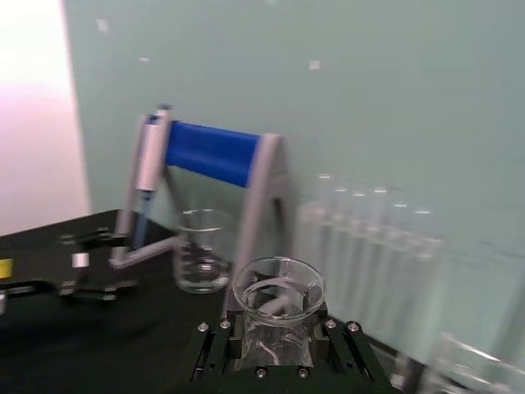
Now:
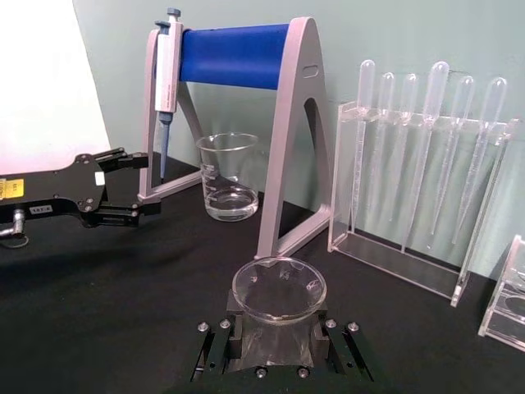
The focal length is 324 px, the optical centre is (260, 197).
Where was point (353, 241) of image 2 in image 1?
hidden
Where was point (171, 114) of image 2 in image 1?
[152, 192]
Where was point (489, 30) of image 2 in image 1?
[420, 163]
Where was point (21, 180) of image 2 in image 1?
[9, 261]
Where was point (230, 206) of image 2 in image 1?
[200, 279]
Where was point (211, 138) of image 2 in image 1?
[188, 212]
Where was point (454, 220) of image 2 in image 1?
[398, 311]
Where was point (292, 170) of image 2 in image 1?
[261, 247]
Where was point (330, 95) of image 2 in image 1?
[296, 189]
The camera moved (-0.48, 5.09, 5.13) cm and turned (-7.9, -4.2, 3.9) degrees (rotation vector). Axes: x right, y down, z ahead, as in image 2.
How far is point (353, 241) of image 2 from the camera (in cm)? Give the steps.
In image 1: hidden, so can't triangulate
Estimated depth ≈ 42.6 cm
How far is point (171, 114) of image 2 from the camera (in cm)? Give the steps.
In image 1: (152, 192)
Lens distortion: small
Corrected for the turn = (152, 192) rotated by (7.9, 4.2, -3.9) degrees = (175, 154)
Parallax in y = 154 − 114 = 40 px
Pixels from centre = 154 − 197 = -43 px
Depth = (focal length × move down − pixels from centre × move ahead) / parallax = (324 × 5.09 − (-43) × 5.13) / 40 = (1649.16 − (-220.59)) / 40 = 1869.75 / 40 = 46.7 cm
